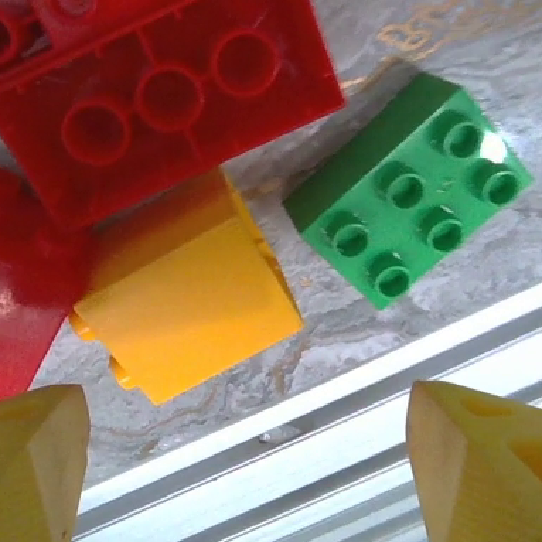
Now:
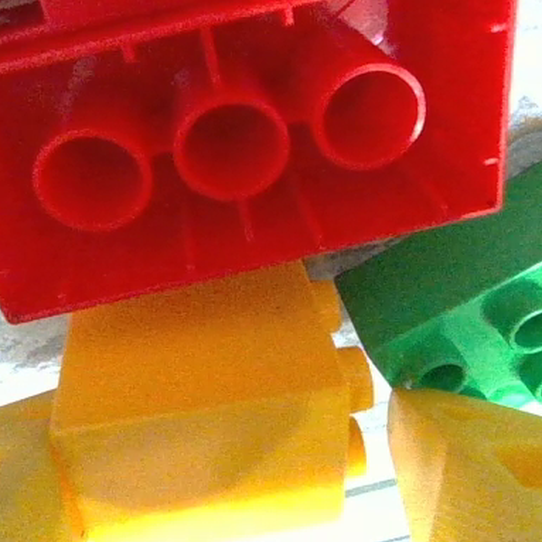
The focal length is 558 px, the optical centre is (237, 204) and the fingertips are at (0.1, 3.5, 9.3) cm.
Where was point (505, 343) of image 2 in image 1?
[389, 207]
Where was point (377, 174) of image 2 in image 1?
[263, 99]
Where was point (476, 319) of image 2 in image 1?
[366, 196]
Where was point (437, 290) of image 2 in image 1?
[340, 184]
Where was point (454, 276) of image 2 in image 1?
[349, 172]
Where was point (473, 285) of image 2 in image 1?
[360, 173]
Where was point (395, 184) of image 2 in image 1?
[276, 103]
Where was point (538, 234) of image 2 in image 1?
[397, 130]
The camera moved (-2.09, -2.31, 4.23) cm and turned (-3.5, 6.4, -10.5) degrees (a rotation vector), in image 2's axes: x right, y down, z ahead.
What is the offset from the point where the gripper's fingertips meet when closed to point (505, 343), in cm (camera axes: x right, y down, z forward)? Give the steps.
Match in image 1: (389, 207)
Lens distortion: small
Corrected for the turn = (389, 207) rotated by (3.5, -6.4, 10.5) degrees = (324, 195)
Shift in x = 324 - 505 = -181 px
Pixels from centre = 324 - 237 = 87 px
Depth = (focal length * move right - pixels from centre * move ahead) / shift = (558 * (-2.09) - 87 * 4.23) / (-181) = (-1166.22 - 368.01) / (-181) = -1534.23 / (-181) = 8.5 cm
Right of the camera = (x - centre x) * depth / focal length = (505 - 237) * 8.5 / 558 = 4.1 cm
Down from the camera = (y - centre y) * depth / focal length = (343 - 204) * 8.5 / 558 = 2.1 cm
From the fingertips = (right, down, depth) - fingertips = (4.1, 2.1, 8.5) - (0.1, 3.5, 9.3) = (4.0, -1.4, -0.8) cm
Between the fingers? maybe
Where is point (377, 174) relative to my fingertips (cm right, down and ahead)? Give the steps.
Match in image 1: (263, 99)
Lens distortion: small
Corrected for the turn = (263, 99) rotated by (3.5, -6.4, 10.5) degrees = (223, 64)
Shift in x = 223 - 377 = -154 px
Pixels from centre = 223 - 237 = -14 px
Depth = (focal length * move right - pixels from centre * move ahead) / shift = (558 * (-2.09) - (-14) * 4.23) / (-154) = (-1166.22 - (-59.22)) / (-154) = -1107 / (-154) = 7.2 cm
Right of the camera = (x - centre x) * depth / focal length = (377 - 237) * 7.2 / 558 = 1.8 cm
Down from the camera = (y - centre y) * depth / focal length = (174 - 204) * 7.2 / 558 = -0.4 cm
From the fingertips = (right, down, depth) - fingertips = (1.8, -0.4, 7.2) - (0.1, 3.5, 9.3) = (1.7, -3.9, -2.1) cm
Between the fingers? no
